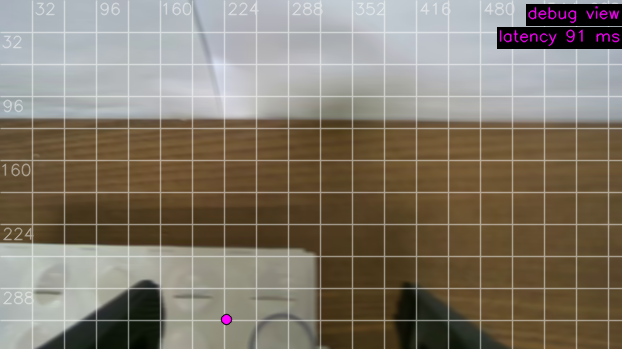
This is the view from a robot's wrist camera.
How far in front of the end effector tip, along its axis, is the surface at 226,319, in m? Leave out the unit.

0.019

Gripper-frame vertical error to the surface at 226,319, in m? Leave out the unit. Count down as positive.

0.028

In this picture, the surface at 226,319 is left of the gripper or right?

left

